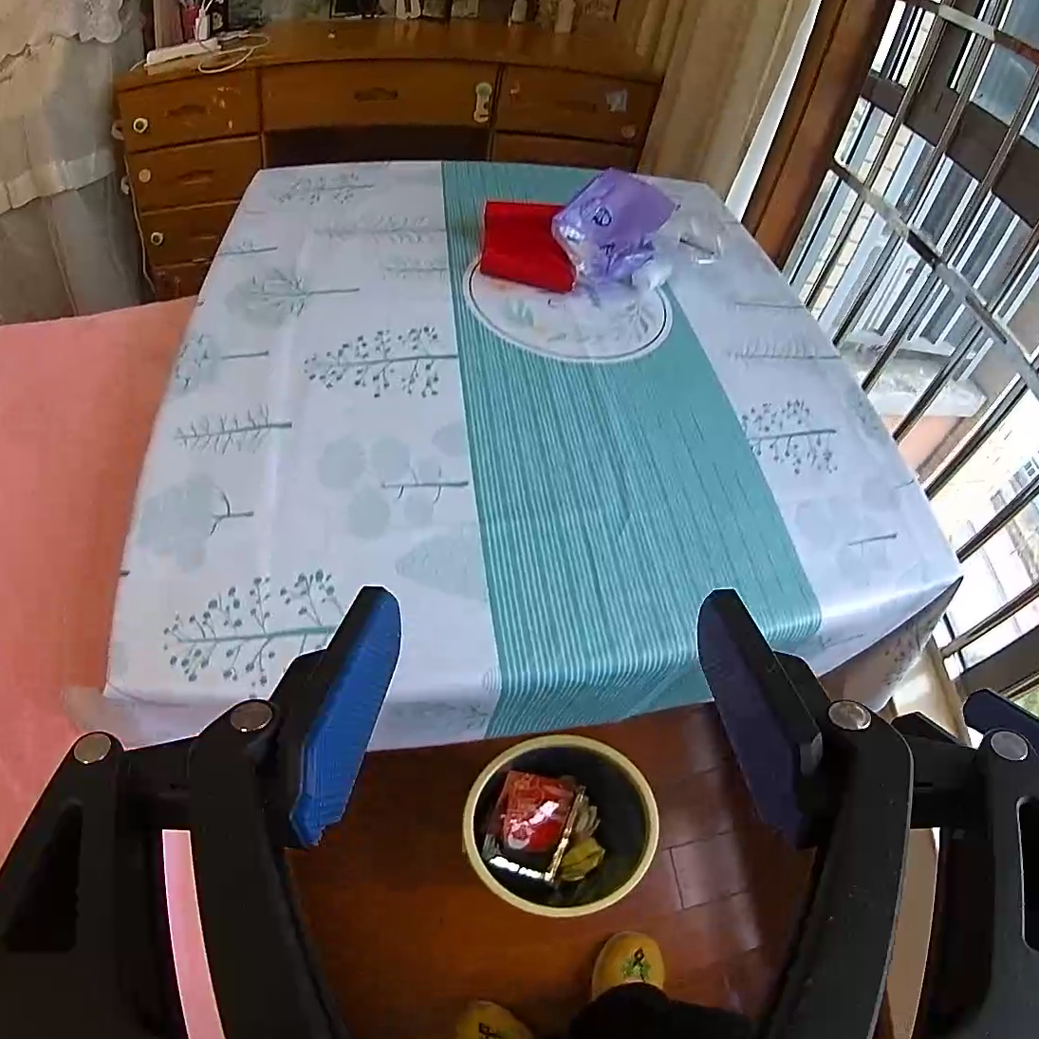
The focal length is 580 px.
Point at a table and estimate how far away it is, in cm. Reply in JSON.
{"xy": [334, 472], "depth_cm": 41.5}
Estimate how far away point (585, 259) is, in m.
0.576
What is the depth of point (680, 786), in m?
0.873
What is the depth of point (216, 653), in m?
0.315
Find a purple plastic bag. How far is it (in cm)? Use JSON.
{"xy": [607, 233], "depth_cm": 60.2}
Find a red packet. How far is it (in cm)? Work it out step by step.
Pixel: (523, 258)
Endpoints: (481, 242), (563, 249)
Apparent size = sqrt((563 - 481)^2 + (249 - 242)^2) = 82 px
Physical size ≈ 8.8 cm
Depth = focal length * physical size / apparent size = 580 * 8.8 / 82 = 62.2 cm
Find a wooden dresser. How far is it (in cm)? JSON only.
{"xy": [380, 100], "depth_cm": 104.0}
